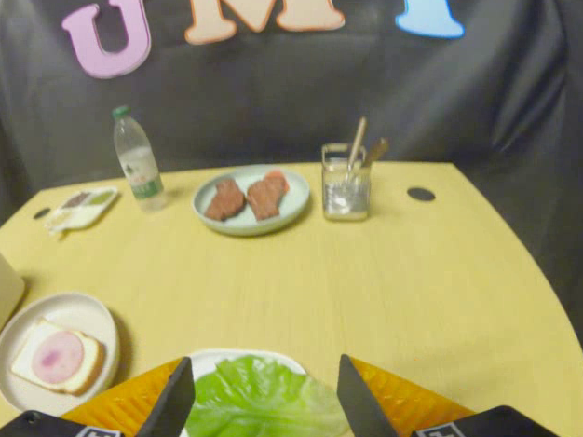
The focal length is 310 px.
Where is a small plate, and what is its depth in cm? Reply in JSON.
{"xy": [205, 358], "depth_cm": 29.4}
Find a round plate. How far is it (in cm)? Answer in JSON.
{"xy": [242, 225], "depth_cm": 47.3}
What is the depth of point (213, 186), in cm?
59.5
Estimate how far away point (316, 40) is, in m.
0.533
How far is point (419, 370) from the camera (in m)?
0.266
